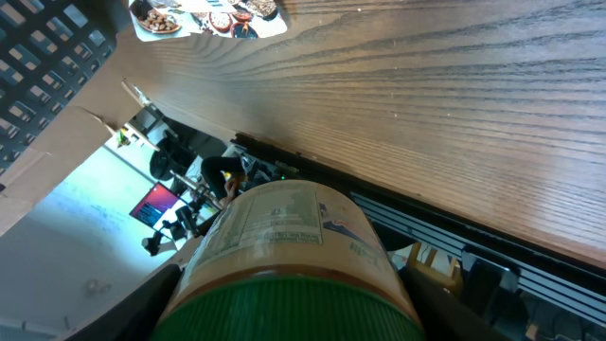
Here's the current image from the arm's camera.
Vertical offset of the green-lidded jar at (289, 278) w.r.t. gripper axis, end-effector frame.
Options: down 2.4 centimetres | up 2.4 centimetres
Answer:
up 2.4 centimetres
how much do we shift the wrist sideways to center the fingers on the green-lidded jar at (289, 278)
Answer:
left 0.2 centimetres
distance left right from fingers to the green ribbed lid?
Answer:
left 0.5 centimetres
